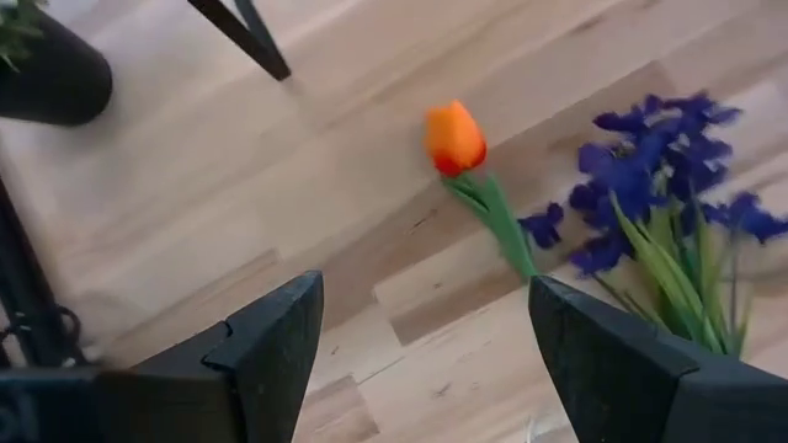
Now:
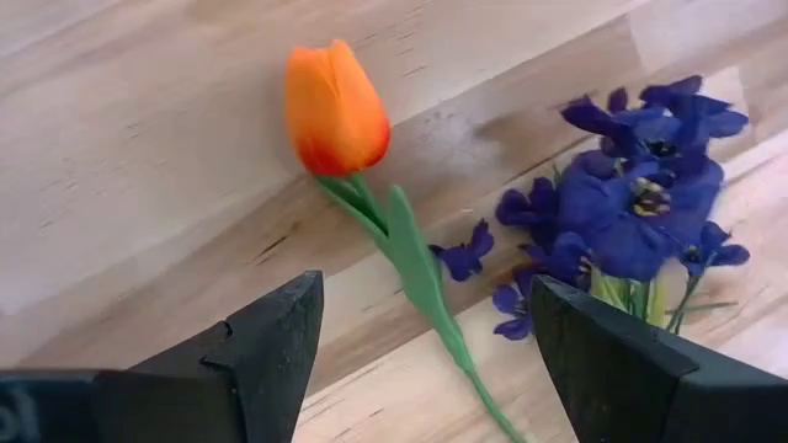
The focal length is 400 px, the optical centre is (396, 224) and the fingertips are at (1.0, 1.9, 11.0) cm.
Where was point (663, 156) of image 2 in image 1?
[676, 142]
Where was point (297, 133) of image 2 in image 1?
[433, 151]
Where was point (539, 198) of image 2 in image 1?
[599, 187]
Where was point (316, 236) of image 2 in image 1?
[446, 217]
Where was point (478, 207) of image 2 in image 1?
[555, 196]
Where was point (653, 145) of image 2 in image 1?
[667, 135]
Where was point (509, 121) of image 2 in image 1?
[574, 139]
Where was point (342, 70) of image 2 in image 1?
[456, 115]
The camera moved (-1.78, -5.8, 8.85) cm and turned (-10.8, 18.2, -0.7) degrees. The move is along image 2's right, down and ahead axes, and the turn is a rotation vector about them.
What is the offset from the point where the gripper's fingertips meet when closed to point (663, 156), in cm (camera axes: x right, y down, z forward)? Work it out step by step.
Same point in image 1: (676, 142)
Lens distortion: small
With the camera's turn undone = (676, 142) rotated by (10.8, -18.2, 0.7) degrees = (527, 80)
Shift in x = 527 − 663 = -136 px
Pixels from centre = 527 − 396 = 131 px
Depth = (focal length × move right − pixels from centre × move ahead) / shift = (400 × (-1.78) − 131 × 8.85) / (-136) = (-712 − 1159.35) / (-136) = -1871.35 / (-136) = 13.8 cm
Right of the camera = (x − centre x) × depth / focal length = (663 − 396) × 13.8 / 400 = 9.2 cm
Down from the camera = (y − centre y) × depth / focal length = (156 − 224) × 13.8 / 400 = -2.3 cm
Offset = (right, down, depth) − fingertips = (9.2, -2.3, 13.8) − (1.0, 1.9, 11.0) = (8.2, -4.2, 2.8) cm
Would closing now pinch that exact spot? no
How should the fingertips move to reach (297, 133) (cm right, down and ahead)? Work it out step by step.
Same point in image 1: (433, 151)
Lens distortion: small
With the camera's turn undone = (433, 151) rotated by (10.8, -18.2, 0.7) degrees = (304, 66)
Shift in y = 66 − 133 = -67 px
Pixels from centre = 66 − 224 = -158 px
Depth = (focal length × move down − pixels from centre × move ahead) / shift = (400 × (-5.8) − (-158) × 8.85) / (-67) = (-2320 − (-1398.3)) / (-67) = -921.7 / (-67) = 13.8 cm
Right of the camera = (x − centre x) × depth / focal length = (297 − 396) × 13.8 / 400 = -3.4 cm
Down from the camera = (y − centre y) × depth / focal length = (133 − 224) × 13.8 / 400 = -3.1 cm
Offset = (right, down, depth) − fingertips = (-3.4, -3.1, 13.8) − (1.0, 1.9, 11.0) = (-4.4, -5.0, 2.8) cm
Would closing now pinch that exact spot? no
